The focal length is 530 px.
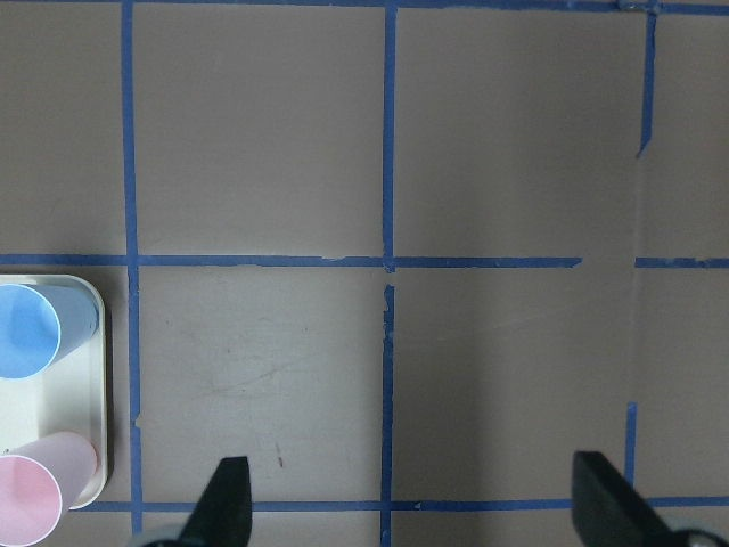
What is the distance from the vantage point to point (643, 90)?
0.497 m

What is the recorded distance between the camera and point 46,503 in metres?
0.467

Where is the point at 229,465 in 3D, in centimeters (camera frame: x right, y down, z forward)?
(-3.7, 5.1, 14.1)

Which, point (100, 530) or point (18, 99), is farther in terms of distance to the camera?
point (100, 530)

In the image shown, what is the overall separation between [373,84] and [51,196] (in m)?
0.315

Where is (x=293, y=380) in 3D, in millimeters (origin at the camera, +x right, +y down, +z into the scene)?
(-72, 100, 508)

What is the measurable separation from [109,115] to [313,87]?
0.189 m

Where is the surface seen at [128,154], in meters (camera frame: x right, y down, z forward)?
(-0.221, -0.112, 0.487)

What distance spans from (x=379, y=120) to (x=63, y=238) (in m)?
0.315

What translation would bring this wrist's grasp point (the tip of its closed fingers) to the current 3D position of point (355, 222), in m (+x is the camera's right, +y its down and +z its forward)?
(-0.024, -0.107, 0.338)

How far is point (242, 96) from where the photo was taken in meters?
0.486

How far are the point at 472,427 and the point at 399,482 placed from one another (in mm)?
89

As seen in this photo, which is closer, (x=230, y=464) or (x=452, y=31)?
(x=230, y=464)

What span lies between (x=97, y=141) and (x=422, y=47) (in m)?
0.311

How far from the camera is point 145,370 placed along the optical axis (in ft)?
1.649

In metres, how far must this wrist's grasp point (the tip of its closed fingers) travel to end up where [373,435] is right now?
0.367

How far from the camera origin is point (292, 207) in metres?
0.495

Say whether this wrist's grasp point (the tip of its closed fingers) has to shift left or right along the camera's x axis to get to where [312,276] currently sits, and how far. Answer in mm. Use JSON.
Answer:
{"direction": "left", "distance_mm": 65}

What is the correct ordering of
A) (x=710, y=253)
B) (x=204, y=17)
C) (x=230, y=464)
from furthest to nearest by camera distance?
(x=710, y=253), (x=204, y=17), (x=230, y=464)

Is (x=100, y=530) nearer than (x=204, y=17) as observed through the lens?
No

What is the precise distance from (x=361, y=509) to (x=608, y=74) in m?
0.480

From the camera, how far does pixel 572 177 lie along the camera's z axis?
501mm

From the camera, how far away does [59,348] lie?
0.416 metres

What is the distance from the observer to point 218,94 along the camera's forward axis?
1.593ft

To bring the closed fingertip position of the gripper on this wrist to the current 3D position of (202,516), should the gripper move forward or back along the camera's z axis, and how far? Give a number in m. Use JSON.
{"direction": "back", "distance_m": 0.045}

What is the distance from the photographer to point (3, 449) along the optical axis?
0.501m

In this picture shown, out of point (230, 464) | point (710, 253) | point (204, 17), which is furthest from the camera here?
point (710, 253)
